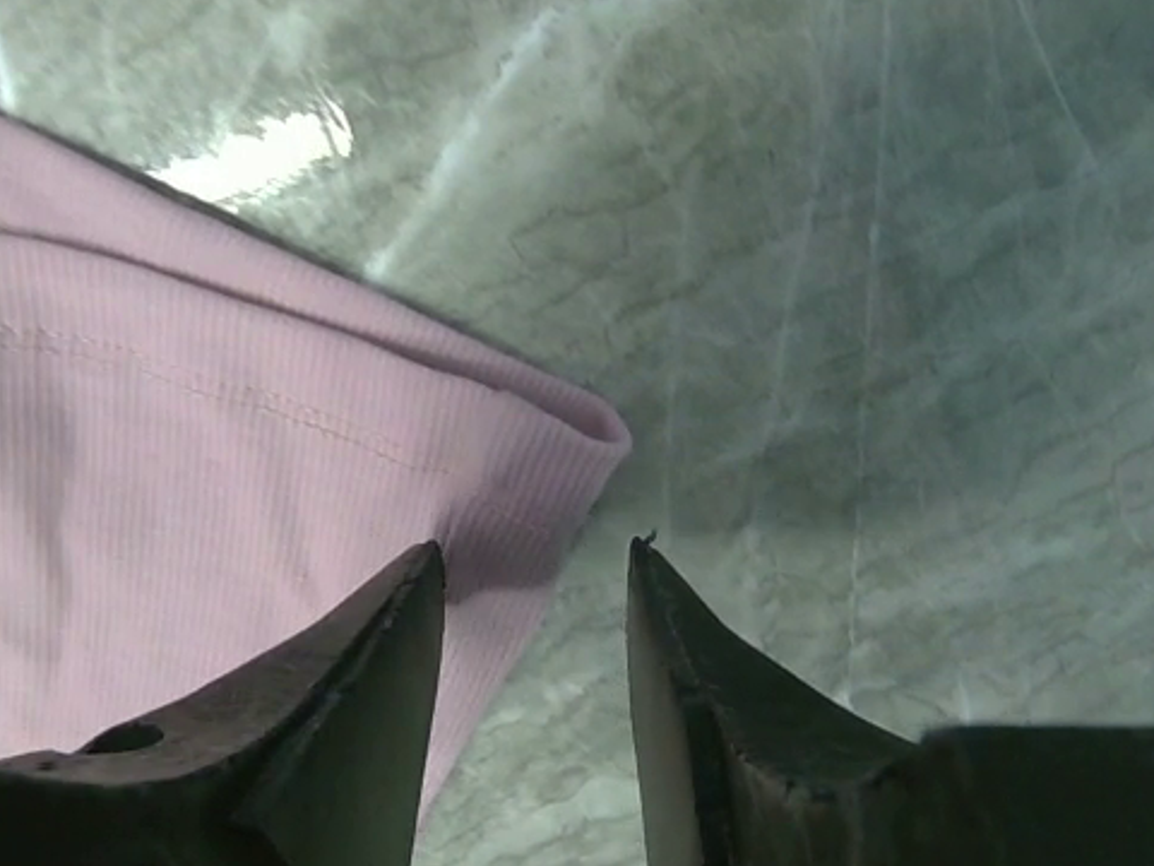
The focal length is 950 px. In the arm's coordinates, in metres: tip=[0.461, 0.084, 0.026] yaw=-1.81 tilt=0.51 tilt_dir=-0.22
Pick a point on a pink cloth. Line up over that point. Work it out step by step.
Pink cloth: at (99, 443)
Where the gripper would land: (534, 541)
Error right in the image ~ -0.070 m
Error up in the image ~ 0.018 m
Image right, in the arm's axes = (cos(yaw), sin(yaw)) = (cos(-1.81), sin(-1.81)) = (-0.237, -0.972)
Image up, in the arm's axes = (-sin(yaw), cos(yaw)) = (0.972, -0.237)
Move = error right * image right + error up * image up = -0.070 * (-0.237, -0.972) + 0.018 * (0.972, -0.237) = (0.034, 0.064) m
Goal = tip + move = (0.461, 0.084) + (0.034, 0.064) = (0.495, 0.148) m
Length of the move = sqrt(0.034**2 + 0.064**2) = 0.072 m
Lined up to begin with (within 0.02 m)? 0.072 >= 0.02, so no
